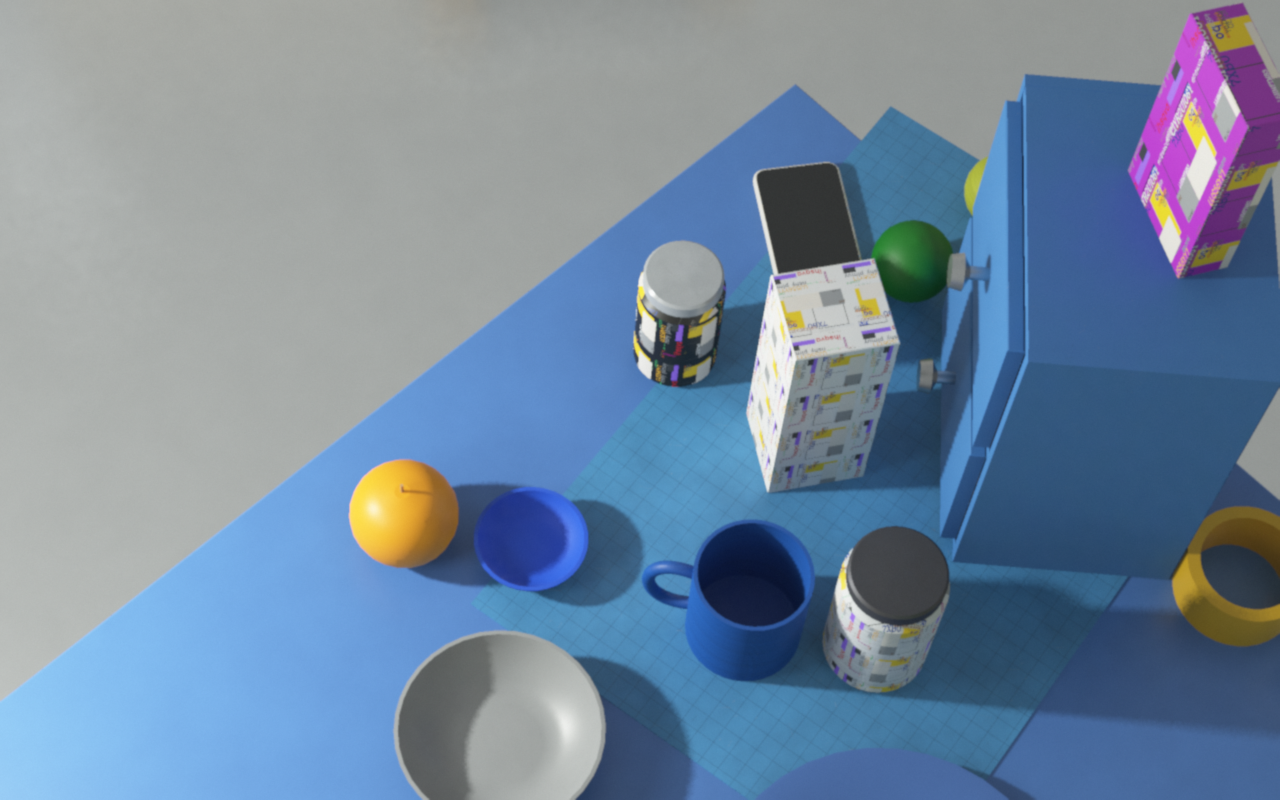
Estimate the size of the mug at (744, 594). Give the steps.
Actual size ≈ 11.3 cm
Endpoints: (687, 638), (806, 549)
Apparent size = √((806 - 687)² + (638 - 549)²) = 149 px
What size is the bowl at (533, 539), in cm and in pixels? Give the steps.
Actual size ≈ 8.6 cm
Endpoints: (474, 539), (587, 539)
Apparent size = 587 - 474 = 113 px
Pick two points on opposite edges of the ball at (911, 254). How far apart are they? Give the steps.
Actual size ≈ 6.6 cm
Endpoints: (899, 222), (929, 298)
Apparent size = √((929 - 899)² + (298 - 222)²) = 82 px
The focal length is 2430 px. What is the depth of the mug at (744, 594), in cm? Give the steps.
Depth = focal length · actual size / apparent size = 2430 · 11.3 / 149 = 184.3 cm
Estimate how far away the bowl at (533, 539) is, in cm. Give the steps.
Depth = focal length · actual size / apparent size = 2430 · 8.6 / 113 = 184.9 cm
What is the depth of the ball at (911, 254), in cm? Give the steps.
Depth = focal length · actual size / apparent size = 2430 · 6.6 / 82 = 195.6 cm
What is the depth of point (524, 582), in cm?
184.4
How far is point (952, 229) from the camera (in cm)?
202.3
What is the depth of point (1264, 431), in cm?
270.8
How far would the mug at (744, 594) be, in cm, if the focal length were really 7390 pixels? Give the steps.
Depth = focal length · actual size / apparent size = 7390 · 11.3 / 149 = 560.4 cm
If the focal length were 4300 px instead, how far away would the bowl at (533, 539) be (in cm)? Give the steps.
Depth = focal length · actual size / apparent size = 4300 · 8.6 / 113 = 327.3 cm
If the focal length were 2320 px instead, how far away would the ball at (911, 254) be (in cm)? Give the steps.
Depth = focal length · actual size / apparent size = 2320 · 6.6 / 82 = 186.7 cm
